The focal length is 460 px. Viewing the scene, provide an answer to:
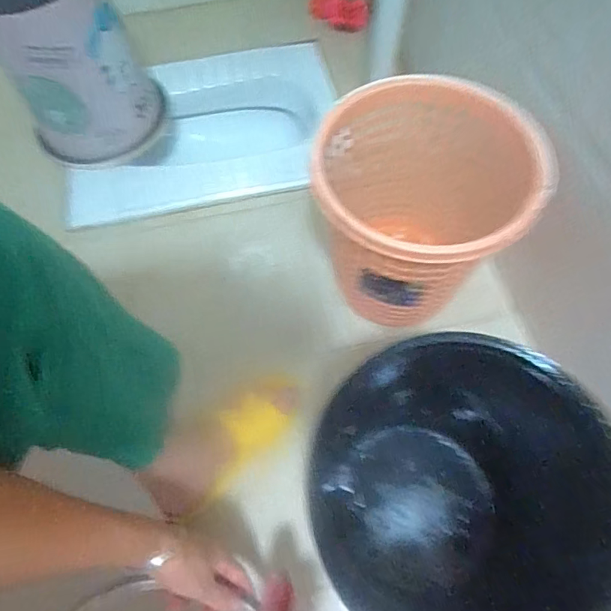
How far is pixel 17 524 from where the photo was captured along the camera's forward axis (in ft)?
0.967

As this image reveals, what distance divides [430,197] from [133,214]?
0.529m

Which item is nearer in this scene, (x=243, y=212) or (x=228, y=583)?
(x=228, y=583)

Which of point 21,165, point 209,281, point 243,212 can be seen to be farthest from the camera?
point 21,165

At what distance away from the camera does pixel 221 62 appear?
1001 mm

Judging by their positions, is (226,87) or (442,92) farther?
(226,87)

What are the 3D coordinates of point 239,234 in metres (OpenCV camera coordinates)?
(-0.122, -0.130, 0.846)

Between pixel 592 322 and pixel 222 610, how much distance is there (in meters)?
0.657

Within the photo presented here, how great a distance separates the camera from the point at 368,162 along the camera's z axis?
2.136 ft

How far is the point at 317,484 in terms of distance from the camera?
0.611 meters

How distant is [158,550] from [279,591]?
0.422 feet

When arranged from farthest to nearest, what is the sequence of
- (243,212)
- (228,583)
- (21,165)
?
1. (21,165)
2. (243,212)
3. (228,583)

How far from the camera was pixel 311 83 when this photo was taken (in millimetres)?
1048

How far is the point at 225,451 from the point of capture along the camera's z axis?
601mm

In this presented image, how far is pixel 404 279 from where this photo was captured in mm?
554

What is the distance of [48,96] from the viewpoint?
0.789 metres

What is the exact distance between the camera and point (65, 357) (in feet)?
1.491

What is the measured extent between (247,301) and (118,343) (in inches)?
11.64

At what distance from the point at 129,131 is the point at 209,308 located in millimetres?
403

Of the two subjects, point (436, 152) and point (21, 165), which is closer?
point (436, 152)

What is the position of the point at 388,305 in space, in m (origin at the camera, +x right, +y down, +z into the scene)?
(0.116, 0.000, 0.642)

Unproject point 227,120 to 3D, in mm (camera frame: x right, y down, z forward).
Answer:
(-185, -436, 1083)

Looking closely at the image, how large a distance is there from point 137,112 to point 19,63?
194 mm
